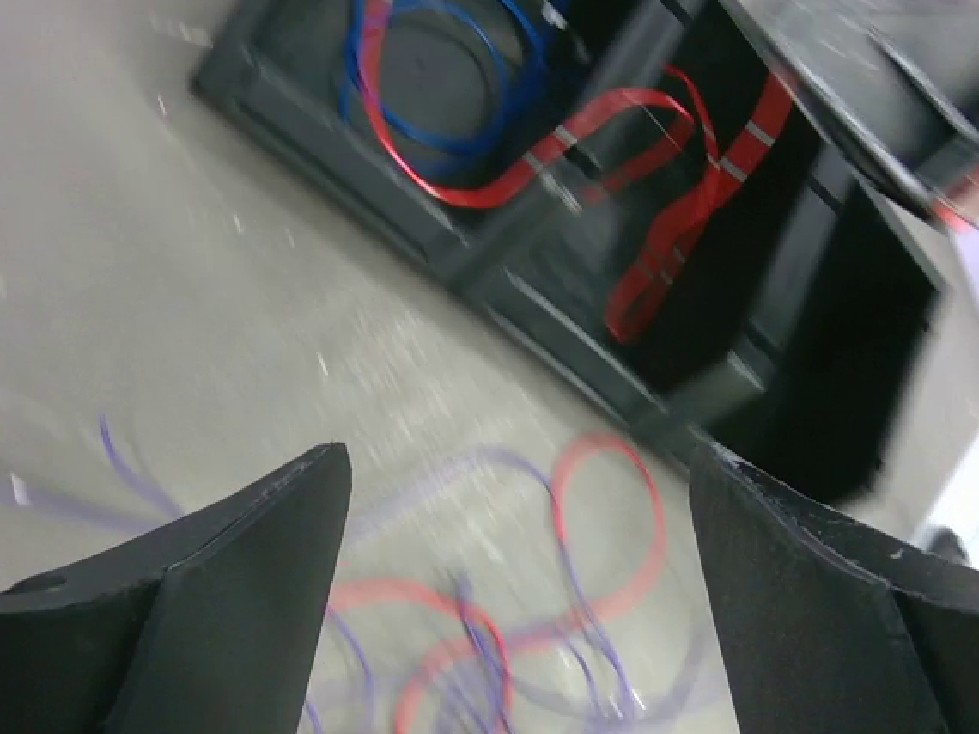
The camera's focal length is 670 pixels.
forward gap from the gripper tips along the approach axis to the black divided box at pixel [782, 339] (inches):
5.2
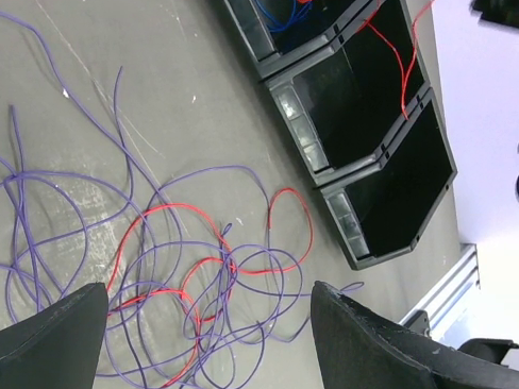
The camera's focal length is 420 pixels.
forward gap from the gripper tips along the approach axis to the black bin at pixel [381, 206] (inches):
11.4
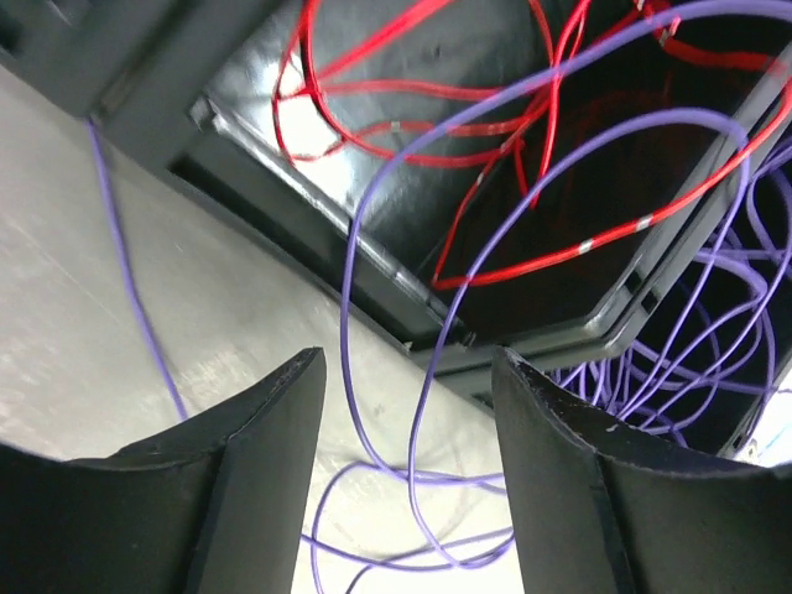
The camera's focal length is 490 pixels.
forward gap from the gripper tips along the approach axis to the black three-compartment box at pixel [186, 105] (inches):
0.3
